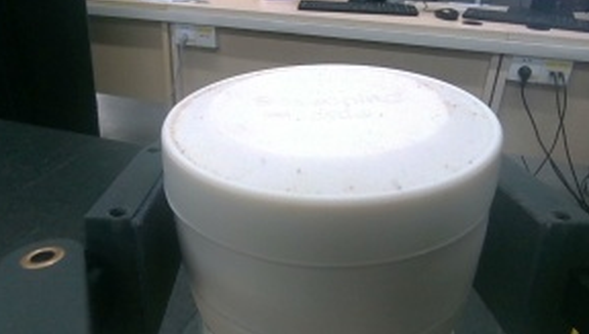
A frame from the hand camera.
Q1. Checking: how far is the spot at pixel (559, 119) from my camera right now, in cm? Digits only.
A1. 145.3

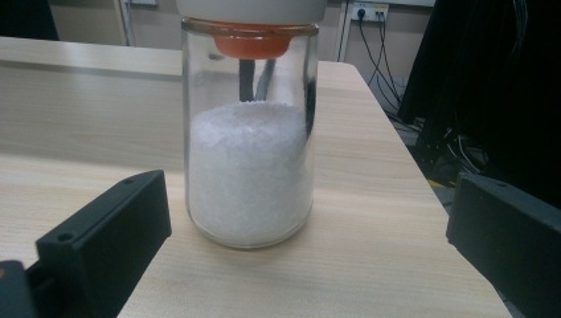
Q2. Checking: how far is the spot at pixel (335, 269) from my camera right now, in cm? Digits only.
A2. 13.2

